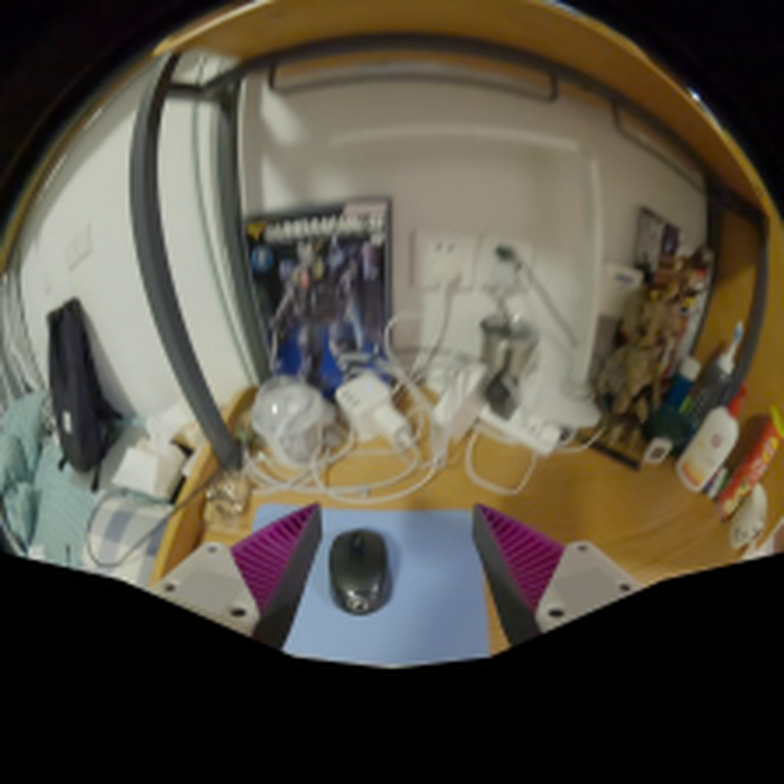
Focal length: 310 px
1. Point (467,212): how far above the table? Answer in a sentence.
Relative to the table, the height of point (467,212) is 28.0 cm.
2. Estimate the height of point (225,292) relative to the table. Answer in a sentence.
Point (225,292) is 18.4 cm above the table.
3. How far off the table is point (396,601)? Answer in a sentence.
Relative to the table, the height of point (396,601) is 0.0 cm.
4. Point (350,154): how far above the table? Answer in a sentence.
Measured up from the table, point (350,154) is at 37.1 cm.
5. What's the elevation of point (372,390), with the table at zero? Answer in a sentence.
Point (372,390) is 5.9 cm above the table.
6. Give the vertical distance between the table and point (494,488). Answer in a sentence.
Relative to the table, the height of point (494,488) is 0.0 cm.
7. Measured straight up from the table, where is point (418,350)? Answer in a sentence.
Point (418,350) is 5.2 cm above the table.
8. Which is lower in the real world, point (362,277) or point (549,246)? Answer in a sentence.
Of point (362,277) and point (549,246), point (362,277) is lower.
